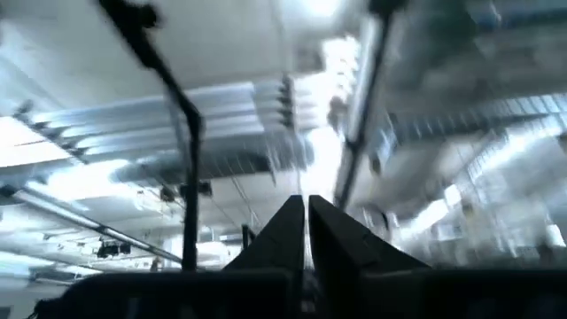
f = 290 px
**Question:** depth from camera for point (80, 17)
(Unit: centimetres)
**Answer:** 101.2 cm

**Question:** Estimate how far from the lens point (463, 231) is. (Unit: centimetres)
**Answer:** 268.0 cm

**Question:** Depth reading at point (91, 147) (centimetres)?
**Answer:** 164.3 cm

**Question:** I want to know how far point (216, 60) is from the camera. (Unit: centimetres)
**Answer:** 120.8 cm

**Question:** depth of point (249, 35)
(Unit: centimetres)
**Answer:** 112.3 cm

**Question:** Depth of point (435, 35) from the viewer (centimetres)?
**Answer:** 115.5 cm

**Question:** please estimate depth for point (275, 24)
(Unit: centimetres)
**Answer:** 109.5 cm

